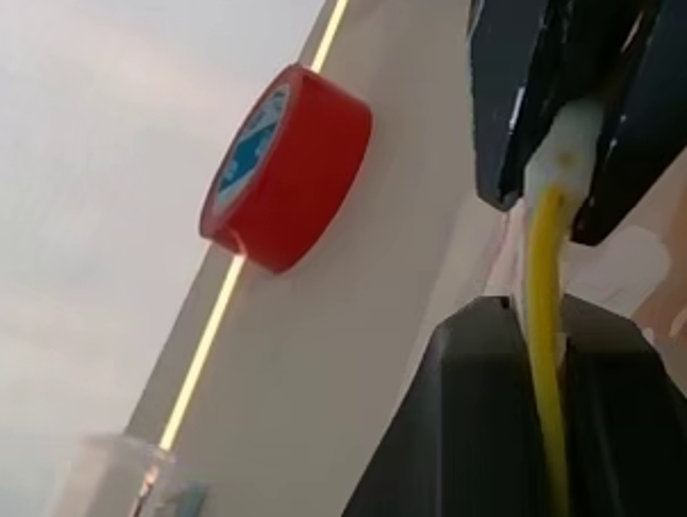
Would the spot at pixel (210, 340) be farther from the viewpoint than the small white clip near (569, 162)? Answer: yep
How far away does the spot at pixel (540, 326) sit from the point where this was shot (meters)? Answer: Maybe 0.071 meters.
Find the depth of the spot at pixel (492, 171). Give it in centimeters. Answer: The depth is 7.9 centimeters.
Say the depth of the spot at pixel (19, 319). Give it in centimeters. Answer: 78.5 centimeters or so.
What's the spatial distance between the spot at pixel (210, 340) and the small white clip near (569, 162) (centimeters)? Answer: About 48.4 centimeters.
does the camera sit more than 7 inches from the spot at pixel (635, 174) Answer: nope
